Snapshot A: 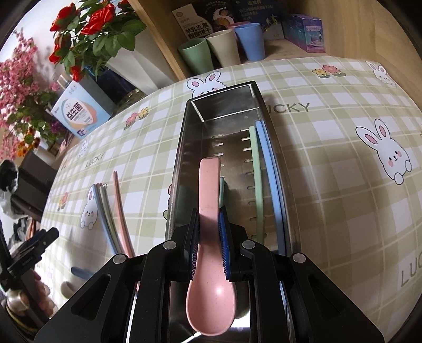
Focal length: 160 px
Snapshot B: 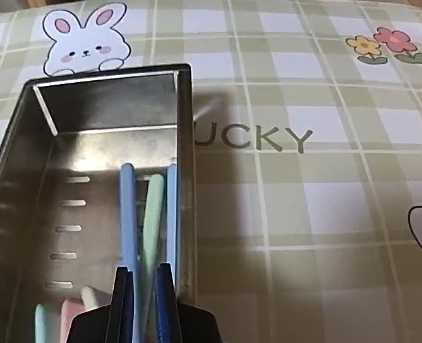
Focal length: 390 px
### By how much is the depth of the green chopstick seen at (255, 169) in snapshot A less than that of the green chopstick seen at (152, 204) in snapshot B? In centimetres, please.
3 cm.

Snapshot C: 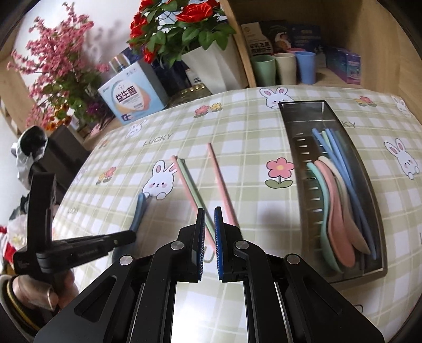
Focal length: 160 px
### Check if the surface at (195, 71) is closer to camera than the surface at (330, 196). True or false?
False.

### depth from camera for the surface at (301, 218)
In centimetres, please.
16 cm.

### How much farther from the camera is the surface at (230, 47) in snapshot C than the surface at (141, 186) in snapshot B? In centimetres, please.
12 cm.

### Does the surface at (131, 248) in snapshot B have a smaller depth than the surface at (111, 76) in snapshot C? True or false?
True.

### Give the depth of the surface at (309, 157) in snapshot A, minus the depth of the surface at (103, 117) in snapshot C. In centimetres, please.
-73 cm.

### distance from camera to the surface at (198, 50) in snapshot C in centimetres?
32 cm.

